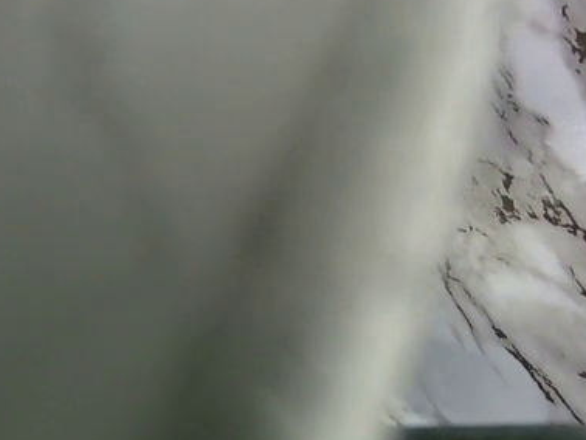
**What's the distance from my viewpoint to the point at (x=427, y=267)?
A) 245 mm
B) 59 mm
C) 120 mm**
C

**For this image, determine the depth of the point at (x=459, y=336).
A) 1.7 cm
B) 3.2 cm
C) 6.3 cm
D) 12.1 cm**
D

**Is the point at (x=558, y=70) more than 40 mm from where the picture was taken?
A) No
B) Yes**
B

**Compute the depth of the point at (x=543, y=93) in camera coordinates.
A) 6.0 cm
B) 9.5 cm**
B

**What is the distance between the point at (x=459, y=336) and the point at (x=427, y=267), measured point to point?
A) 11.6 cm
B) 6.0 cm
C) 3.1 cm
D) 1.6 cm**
D

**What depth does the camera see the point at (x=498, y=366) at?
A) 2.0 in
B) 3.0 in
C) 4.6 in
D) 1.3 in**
C

